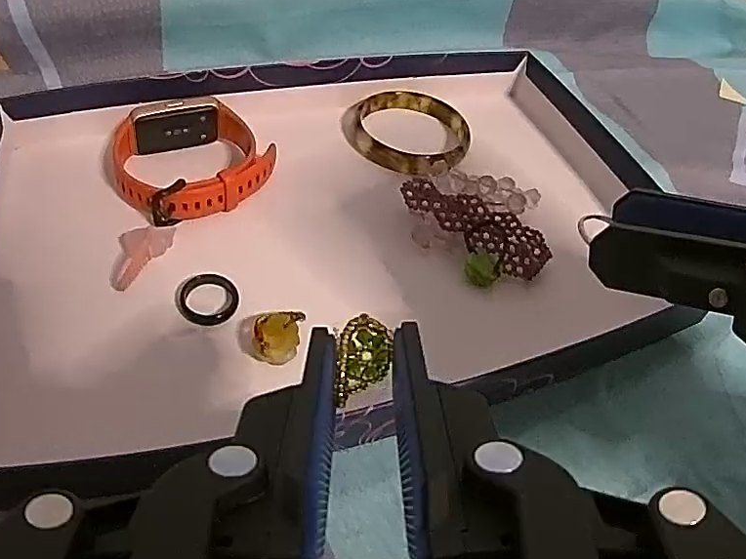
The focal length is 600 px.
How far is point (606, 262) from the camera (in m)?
0.154
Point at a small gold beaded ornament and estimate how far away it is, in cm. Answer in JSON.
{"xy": [362, 347], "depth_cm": 12.7}
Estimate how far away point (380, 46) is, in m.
0.404
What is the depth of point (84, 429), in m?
0.171
